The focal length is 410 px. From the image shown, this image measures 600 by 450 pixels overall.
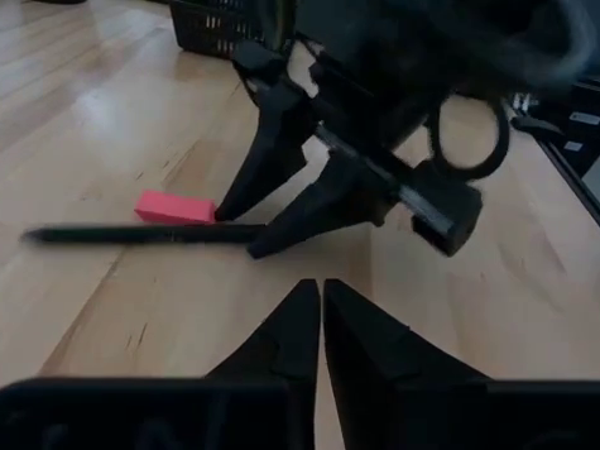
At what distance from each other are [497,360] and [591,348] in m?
0.067

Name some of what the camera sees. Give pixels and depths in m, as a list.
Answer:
- pen (134, 235): 0.228 m

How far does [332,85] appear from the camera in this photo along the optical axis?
0.727 ft

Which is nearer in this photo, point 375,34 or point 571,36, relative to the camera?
point 571,36

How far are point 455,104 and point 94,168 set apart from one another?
0.422 m

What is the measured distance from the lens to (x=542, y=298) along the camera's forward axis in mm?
260

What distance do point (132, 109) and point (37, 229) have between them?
0.160 m

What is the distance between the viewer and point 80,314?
18.5cm

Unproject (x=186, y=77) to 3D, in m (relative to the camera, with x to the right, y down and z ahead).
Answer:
(-0.117, -0.151, 0.419)

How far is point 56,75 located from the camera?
1.203 feet

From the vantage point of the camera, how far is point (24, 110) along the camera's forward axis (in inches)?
12.21

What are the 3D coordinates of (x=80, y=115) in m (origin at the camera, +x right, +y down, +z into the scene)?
(-0.175, -0.087, 0.320)

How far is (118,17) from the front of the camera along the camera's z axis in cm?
53.0

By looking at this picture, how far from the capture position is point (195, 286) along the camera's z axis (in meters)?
0.212

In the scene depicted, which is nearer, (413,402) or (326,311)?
(413,402)

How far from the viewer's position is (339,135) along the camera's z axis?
0.219 m

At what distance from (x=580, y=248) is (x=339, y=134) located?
221 millimetres

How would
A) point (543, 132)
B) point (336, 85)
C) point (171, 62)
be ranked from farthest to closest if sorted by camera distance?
point (543, 132) > point (171, 62) > point (336, 85)
